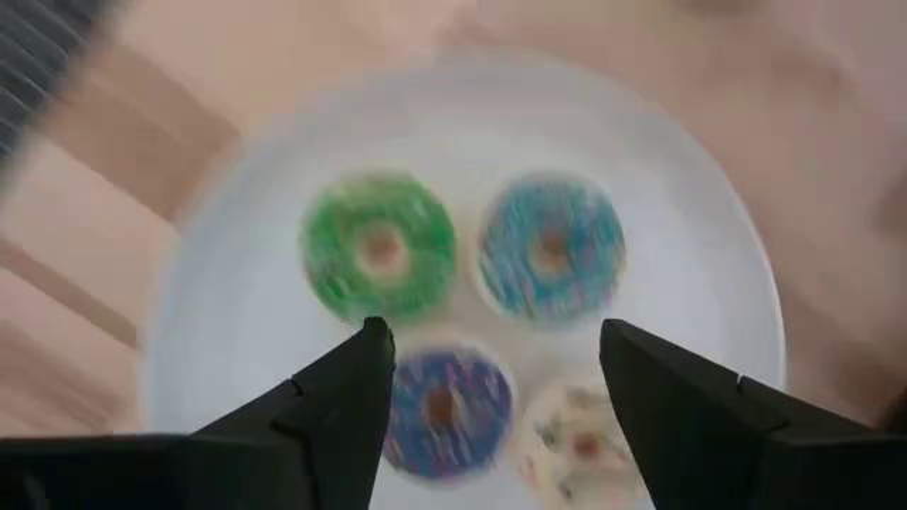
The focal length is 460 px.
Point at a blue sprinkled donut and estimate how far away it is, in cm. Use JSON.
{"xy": [451, 398], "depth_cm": 13.9}
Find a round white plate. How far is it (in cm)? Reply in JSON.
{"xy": [471, 121], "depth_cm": 13.8}
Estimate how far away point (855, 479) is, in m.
0.046
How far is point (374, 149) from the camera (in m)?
0.139
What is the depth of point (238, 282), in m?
0.142
